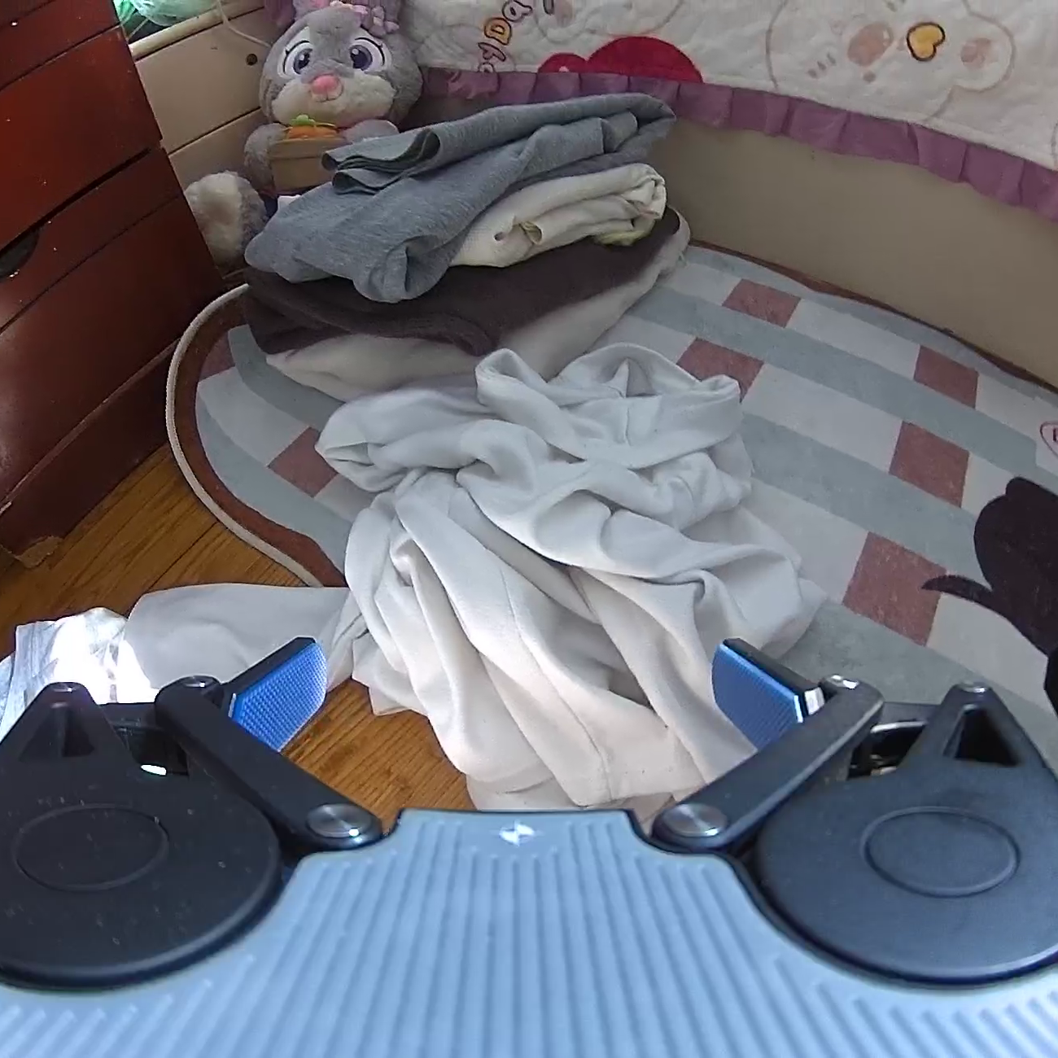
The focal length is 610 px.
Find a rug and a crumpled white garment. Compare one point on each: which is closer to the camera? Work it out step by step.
Rug: at (871, 424), depth: about 44.7 cm
Crumpled white garment: at (553, 554), depth: about 31.5 cm
Compare the depths: 31.5 < 44.7
Closer to the camera: crumpled white garment
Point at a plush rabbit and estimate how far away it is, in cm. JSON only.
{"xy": [335, 73], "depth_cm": 58.9}
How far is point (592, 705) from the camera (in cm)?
31.2
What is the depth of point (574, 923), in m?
0.048
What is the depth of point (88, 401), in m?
0.483
